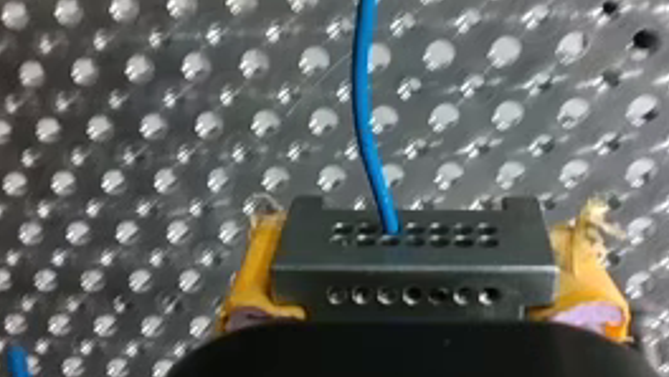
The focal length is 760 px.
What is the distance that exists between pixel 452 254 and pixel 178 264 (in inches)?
7.44

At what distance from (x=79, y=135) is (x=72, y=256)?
51 mm

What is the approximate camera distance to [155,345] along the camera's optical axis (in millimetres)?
305

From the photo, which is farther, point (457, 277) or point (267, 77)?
point (267, 77)

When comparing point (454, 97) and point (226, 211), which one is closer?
point (454, 97)

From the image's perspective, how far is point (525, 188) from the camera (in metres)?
0.240

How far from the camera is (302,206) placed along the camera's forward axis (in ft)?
0.434

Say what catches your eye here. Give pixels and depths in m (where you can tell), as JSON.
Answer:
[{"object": "connector", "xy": [406, 259], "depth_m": 0.114}, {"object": "blue cable", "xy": [366, 77]}]

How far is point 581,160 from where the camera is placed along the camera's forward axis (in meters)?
0.231

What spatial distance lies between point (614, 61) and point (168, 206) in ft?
0.524

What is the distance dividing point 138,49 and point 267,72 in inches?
1.74

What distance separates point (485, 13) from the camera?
0.223 m

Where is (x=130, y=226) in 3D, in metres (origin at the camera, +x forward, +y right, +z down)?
(0.288, -0.074, 0.014)

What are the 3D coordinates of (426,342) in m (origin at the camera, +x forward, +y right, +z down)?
(0.083, 0.010, 0.017)

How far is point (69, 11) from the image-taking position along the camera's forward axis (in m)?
0.258

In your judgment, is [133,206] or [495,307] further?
[133,206]

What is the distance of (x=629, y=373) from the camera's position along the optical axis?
7.9 cm

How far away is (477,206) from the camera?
9.65 inches
